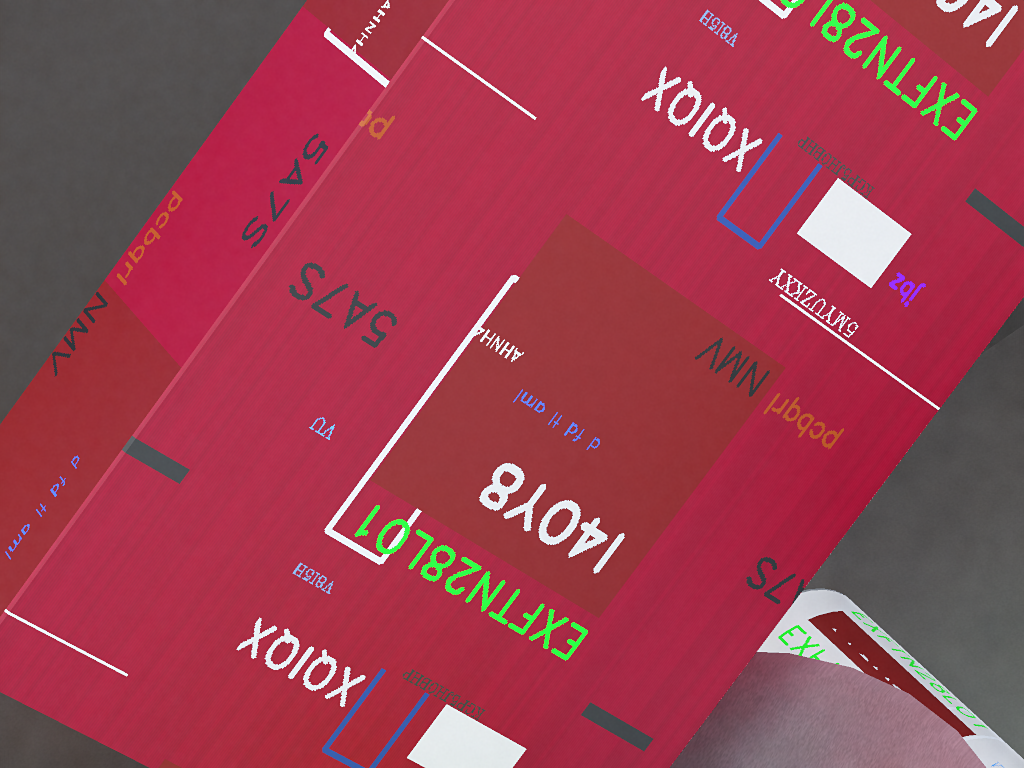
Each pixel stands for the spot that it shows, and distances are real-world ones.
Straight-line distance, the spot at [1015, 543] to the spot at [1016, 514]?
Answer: 0.013 m
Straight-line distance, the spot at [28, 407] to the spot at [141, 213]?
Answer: 0.698 m
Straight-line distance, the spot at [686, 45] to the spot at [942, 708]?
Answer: 0.297 m
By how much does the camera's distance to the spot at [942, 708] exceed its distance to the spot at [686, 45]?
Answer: 0.218 m
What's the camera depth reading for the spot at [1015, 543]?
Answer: 1.153 m
